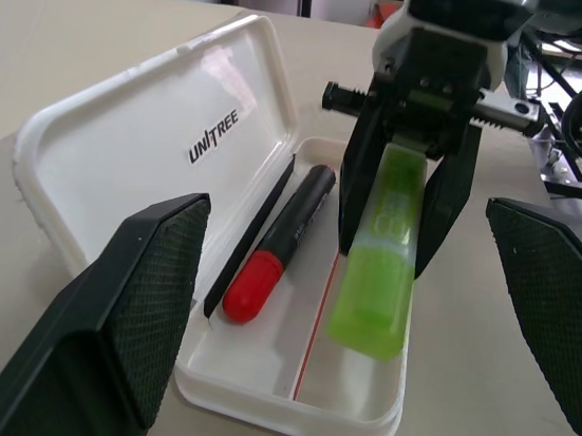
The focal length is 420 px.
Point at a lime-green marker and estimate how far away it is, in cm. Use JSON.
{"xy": [370, 314], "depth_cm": 13.5}
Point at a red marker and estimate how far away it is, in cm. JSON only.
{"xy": [250, 288], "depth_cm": 19.6}
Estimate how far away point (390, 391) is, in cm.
16.6
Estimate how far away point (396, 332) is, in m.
0.13
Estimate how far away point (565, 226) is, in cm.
7.6
